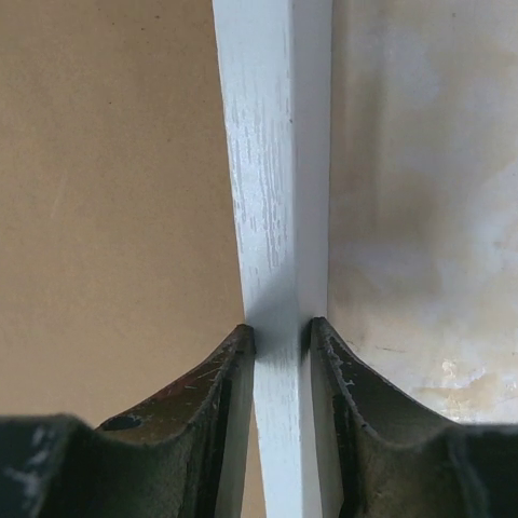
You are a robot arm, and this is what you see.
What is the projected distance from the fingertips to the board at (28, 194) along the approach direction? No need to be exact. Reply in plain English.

The fingertips would come level with the board at (28, 194) after a forward move of 6 centimetres.

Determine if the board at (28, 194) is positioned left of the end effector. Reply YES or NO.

YES

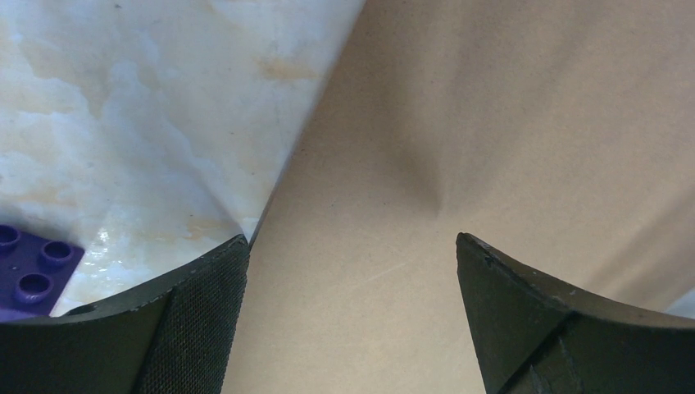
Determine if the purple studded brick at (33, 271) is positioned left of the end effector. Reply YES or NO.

YES

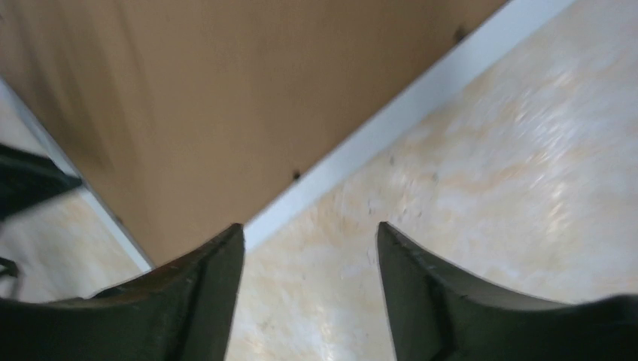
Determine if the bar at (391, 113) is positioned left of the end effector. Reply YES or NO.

NO

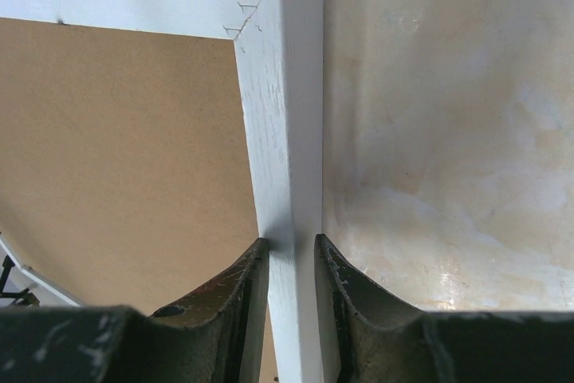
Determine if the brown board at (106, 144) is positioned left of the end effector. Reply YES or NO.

YES

